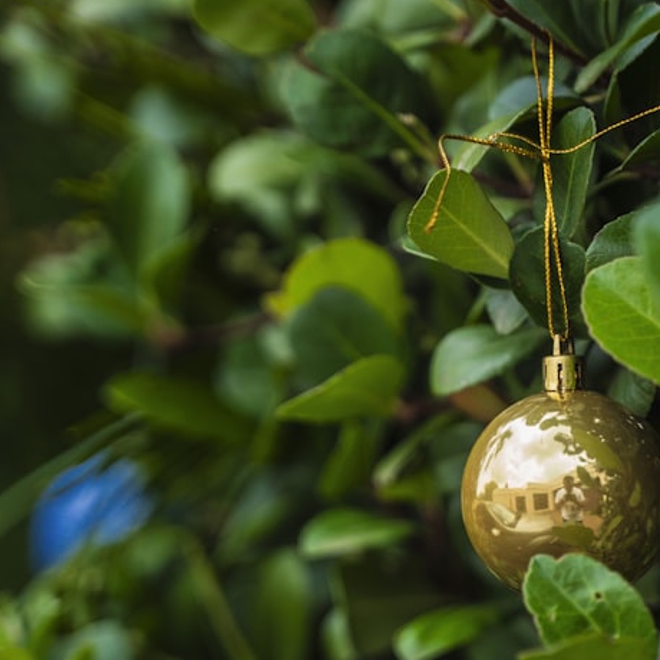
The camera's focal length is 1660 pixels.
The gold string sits 32.1 cm from the camera.
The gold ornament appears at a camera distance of 30.6 cm.
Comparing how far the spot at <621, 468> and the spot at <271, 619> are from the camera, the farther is the spot at <271, 619>.
